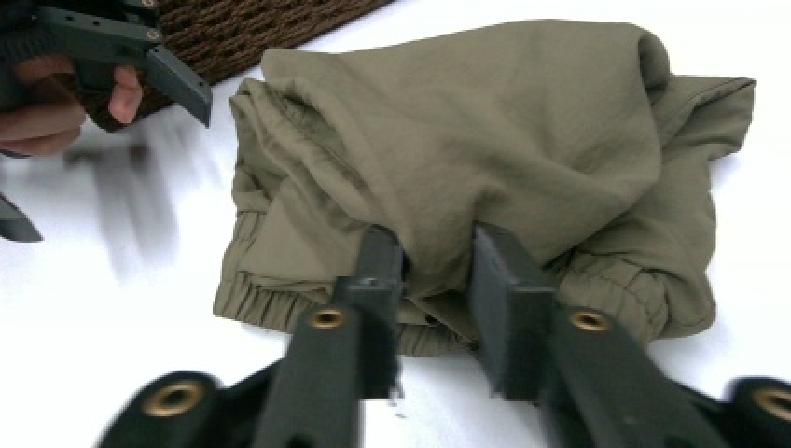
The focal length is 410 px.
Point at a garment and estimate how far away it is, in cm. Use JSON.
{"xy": [525, 126], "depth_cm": 13.7}
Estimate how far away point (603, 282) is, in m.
0.10
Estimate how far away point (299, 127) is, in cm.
16.2
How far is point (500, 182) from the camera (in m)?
0.10
